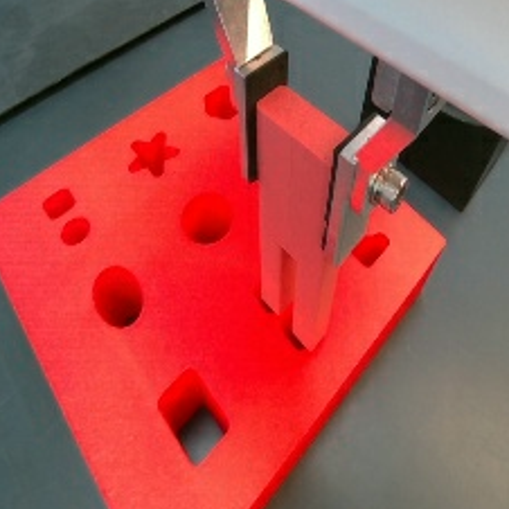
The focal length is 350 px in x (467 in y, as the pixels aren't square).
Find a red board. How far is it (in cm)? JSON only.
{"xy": [129, 266], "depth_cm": 22.3}
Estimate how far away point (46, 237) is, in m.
0.23
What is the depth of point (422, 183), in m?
0.33
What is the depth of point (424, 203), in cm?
32.1
